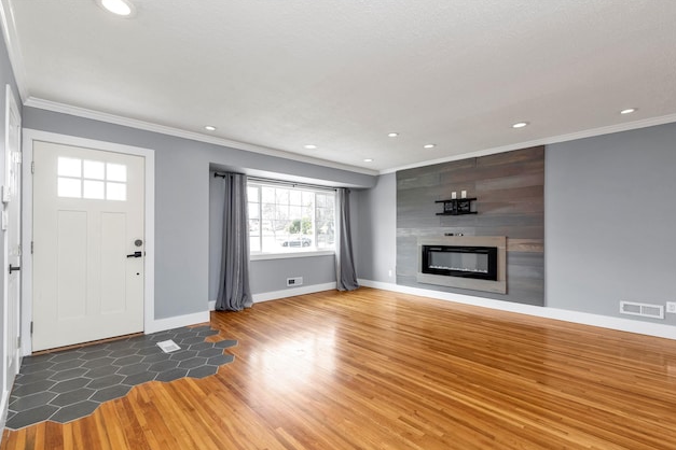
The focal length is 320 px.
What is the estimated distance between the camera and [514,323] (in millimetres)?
4257

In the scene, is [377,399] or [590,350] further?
[590,350]

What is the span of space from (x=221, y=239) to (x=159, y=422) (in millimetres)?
3327

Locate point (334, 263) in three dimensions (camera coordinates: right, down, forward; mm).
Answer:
(-70, 818, 6776)

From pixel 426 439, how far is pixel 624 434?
4.04 ft

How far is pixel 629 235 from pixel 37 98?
21.9 feet

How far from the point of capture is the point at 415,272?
609 cm

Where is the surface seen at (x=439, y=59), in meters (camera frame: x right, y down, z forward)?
(0.75, -1.23, 2.36)

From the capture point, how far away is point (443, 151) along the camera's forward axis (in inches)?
203

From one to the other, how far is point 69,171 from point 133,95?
1.16 metres

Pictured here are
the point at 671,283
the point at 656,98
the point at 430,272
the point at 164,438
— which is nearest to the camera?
the point at 164,438

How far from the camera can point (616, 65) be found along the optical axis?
2.44 metres

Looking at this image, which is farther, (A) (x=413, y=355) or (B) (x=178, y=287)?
(B) (x=178, y=287)

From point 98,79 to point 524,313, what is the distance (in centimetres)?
581

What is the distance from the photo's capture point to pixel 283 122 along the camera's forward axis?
3702 mm

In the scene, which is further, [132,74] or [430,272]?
[430,272]

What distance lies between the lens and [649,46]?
2.20m

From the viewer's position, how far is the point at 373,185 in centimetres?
683

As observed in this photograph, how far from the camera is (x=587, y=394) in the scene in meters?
2.41

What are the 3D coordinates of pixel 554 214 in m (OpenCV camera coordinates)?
(3.06, -0.15, 4.49)

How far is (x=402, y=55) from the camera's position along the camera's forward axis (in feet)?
7.54

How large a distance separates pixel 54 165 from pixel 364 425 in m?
3.81

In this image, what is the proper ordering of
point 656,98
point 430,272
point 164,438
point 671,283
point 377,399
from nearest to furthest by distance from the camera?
1. point 164,438
2. point 377,399
3. point 656,98
4. point 671,283
5. point 430,272
